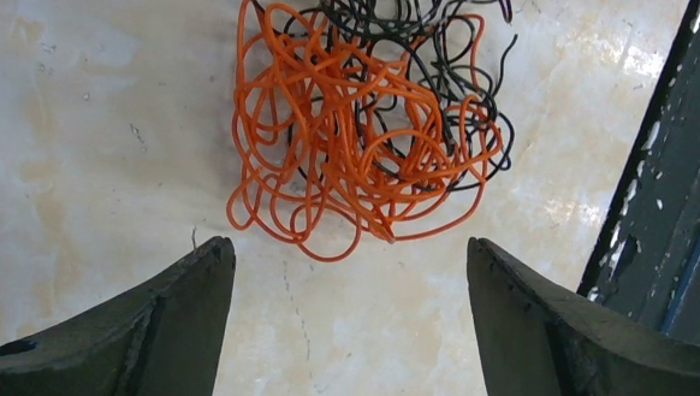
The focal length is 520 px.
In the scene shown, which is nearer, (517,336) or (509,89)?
(517,336)

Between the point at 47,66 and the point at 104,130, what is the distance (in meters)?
0.03

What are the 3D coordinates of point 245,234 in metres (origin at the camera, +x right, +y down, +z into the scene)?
(-0.042, 0.015, 0.211)

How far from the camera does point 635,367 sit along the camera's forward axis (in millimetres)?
64

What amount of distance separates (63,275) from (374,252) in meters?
0.12

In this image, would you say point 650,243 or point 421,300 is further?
point 650,243

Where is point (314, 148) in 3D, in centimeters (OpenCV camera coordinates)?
(-1.3, -1.8, 18.7)

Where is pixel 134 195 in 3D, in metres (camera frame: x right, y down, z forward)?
(-0.080, -0.001, 0.193)

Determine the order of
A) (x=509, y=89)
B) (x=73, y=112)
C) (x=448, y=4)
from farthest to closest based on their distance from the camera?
(x=509, y=89)
(x=448, y=4)
(x=73, y=112)

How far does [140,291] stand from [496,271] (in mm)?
77

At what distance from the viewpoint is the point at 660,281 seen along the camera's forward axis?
0.969 ft

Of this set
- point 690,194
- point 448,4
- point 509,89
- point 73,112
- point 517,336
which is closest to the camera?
point 517,336

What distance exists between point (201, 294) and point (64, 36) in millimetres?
112

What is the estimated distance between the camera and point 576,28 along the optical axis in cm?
23.8

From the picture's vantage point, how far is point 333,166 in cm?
18.3

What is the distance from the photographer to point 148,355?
0.09m

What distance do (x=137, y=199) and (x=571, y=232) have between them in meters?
0.21

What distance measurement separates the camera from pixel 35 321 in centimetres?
19.2

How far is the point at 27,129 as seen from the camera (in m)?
0.17

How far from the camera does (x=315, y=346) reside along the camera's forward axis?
0.770ft

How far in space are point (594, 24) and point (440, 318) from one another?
157 millimetres

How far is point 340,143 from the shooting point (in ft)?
0.58

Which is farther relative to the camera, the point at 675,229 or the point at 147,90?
the point at 675,229
